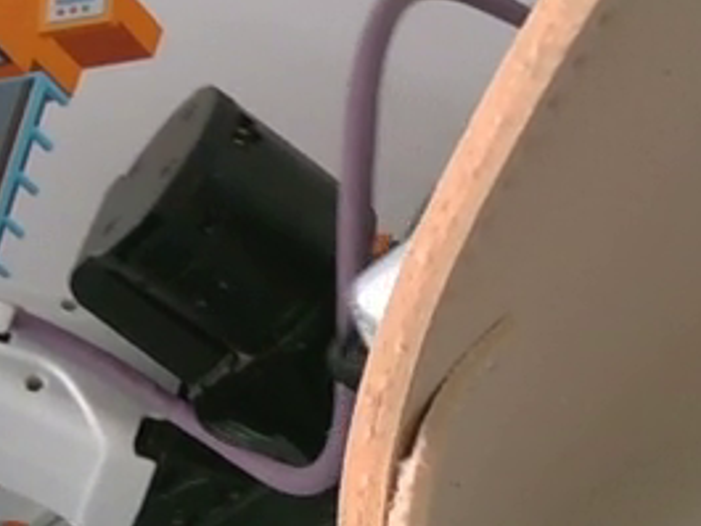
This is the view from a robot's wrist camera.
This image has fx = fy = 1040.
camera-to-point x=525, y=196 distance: 8.2cm
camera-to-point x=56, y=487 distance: 32.8cm
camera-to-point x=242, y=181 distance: 26.2cm
